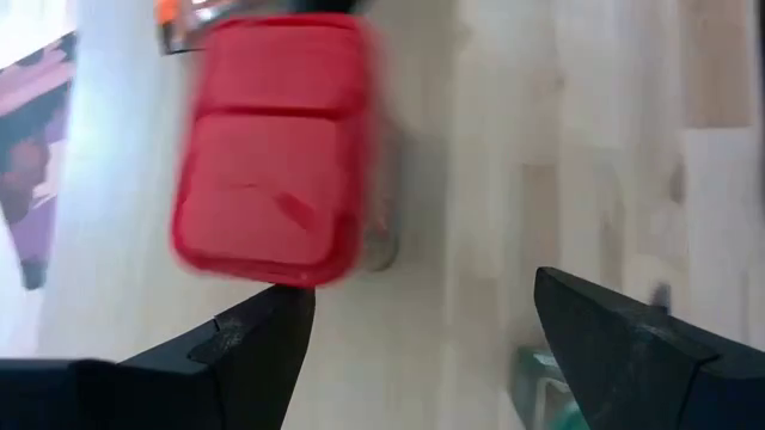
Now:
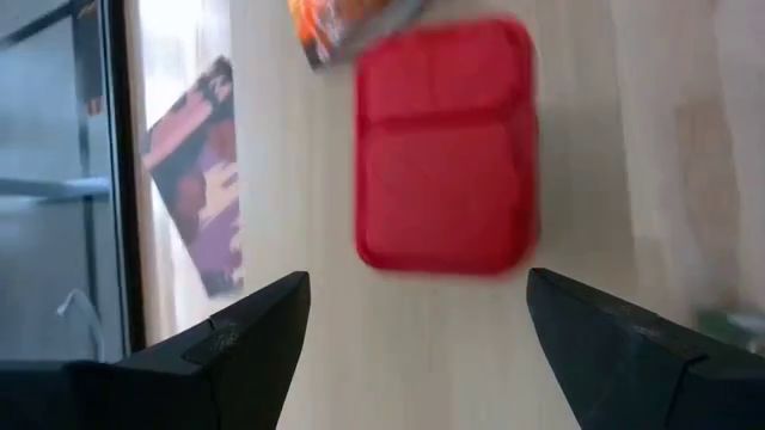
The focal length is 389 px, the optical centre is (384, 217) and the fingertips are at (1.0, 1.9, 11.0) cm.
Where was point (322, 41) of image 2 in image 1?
[179, 23]
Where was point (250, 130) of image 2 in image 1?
[88, 108]
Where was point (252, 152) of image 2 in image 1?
[86, 133]
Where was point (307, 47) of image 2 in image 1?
[164, 27]
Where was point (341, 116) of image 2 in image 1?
[185, 105]
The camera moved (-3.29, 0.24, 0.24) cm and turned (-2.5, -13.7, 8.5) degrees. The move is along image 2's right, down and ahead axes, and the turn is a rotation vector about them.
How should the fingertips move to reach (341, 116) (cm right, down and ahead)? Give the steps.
Match in image 1: (185, 105)
Lens distortion: small
Without the rotation = (185, 105) rotated by (2.5, 13.7, -8.5) degrees = (276, 119)
Shift in x = 276 − 341 = -65 px
Pixels from centre = 276 − 384 = -108 px
Depth = (focal length × move right − pixels from centre × move ahead) / shift = (389 × (-3.29) − (-108) × 0.24) / (-65) = (-1279.81 − (-25.92)) / (-65) = -1253.89 / (-65) = 19.3 cm
Right of the camera = (x − centre x) × depth / focal length = (341 − 384) × 19.3 / 389 = -2.1 cm
Down from the camera = (y − centre y) × depth / focal length = (116 − 217) × 19.3 / 389 = -5.0 cm
Offset = (right, down, depth) − fingertips = (-2.1, -5.0, 19.3) − (1.0, 1.9, 11.0) = (-3.1, -6.9, 8.3) cm
If I closed now, would that point be between the fingertips? no
